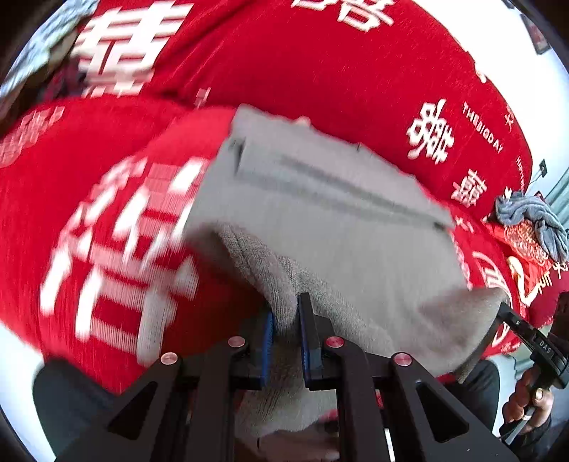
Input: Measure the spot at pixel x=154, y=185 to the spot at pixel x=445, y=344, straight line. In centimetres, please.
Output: The direct distance between the spot at pixel x=154, y=185 and the spot at pixel x=445, y=344 works out to 33.3 centimetres.
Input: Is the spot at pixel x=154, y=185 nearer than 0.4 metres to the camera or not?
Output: yes
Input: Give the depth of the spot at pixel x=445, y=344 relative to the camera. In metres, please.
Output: The camera sees the spot at pixel x=445, y=344 at a depth of 0.158 metres.
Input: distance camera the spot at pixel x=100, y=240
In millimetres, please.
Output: The spot at pixel x=100, y=240 lies at roughly 137 millimetres from the camera.
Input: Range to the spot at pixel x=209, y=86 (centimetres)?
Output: The spot at pixel x=209, y=86 appears at a camera distance of 37.9 centimetres.
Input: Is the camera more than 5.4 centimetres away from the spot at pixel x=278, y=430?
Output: yes
